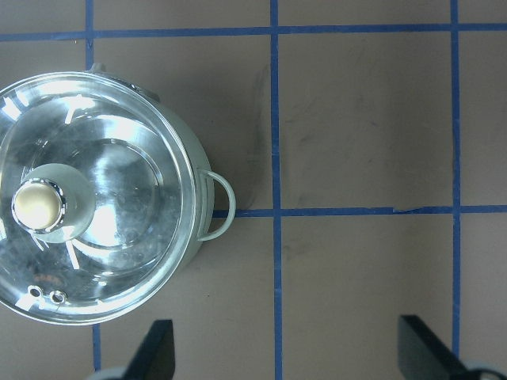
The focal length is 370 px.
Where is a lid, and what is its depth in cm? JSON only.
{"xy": [85, 256], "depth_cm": 41.9}
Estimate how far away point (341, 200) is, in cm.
48.2
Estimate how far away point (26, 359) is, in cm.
49.1
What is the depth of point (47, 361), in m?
0.491
